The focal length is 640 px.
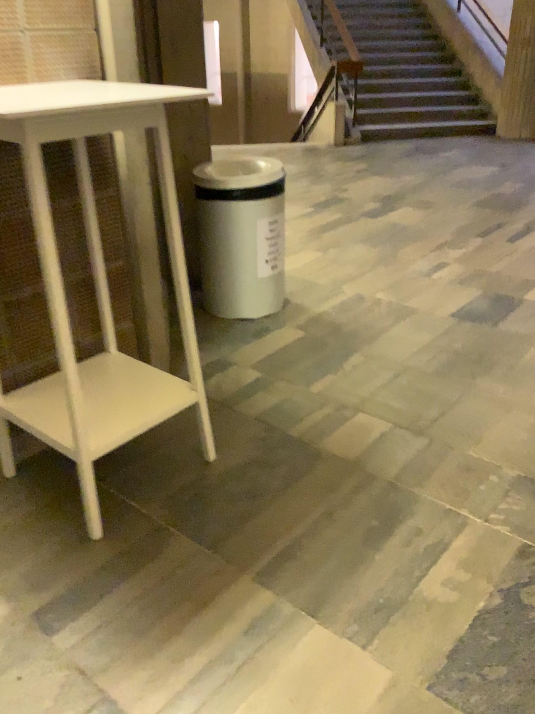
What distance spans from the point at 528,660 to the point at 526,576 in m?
0.26

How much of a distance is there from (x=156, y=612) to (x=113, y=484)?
562mm

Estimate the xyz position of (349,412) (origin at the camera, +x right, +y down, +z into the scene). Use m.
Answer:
(0.32, 0.21, 2.44)

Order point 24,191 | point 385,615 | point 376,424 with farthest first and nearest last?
1. point 376,424
2. point 24,191
3. point 385,615

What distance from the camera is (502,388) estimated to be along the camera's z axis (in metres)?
2.57

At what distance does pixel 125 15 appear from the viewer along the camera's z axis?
2.03 metres

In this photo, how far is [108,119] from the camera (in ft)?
5.07

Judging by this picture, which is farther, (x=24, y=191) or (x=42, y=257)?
(x=24, y=191)

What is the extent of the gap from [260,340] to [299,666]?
1.74 meters

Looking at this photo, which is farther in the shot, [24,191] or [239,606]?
[24,191]

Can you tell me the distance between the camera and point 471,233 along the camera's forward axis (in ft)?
14.5

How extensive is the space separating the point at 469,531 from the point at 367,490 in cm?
33

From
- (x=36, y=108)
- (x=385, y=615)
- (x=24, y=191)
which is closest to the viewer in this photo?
(x=36, y=108)

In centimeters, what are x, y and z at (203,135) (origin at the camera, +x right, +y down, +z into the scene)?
(-33, -115, 330)

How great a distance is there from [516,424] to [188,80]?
2256 millimetres

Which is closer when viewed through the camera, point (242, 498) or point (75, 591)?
point (75, 591)

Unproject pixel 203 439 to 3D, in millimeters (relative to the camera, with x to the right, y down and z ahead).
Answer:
(-219, 283, 2188)

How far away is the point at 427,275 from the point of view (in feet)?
12.3

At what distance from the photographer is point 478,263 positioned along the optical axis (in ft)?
12.8

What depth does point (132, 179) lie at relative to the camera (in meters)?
2.23

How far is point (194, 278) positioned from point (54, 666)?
236 cm

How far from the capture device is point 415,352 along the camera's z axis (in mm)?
2877

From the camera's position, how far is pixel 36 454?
2215mm
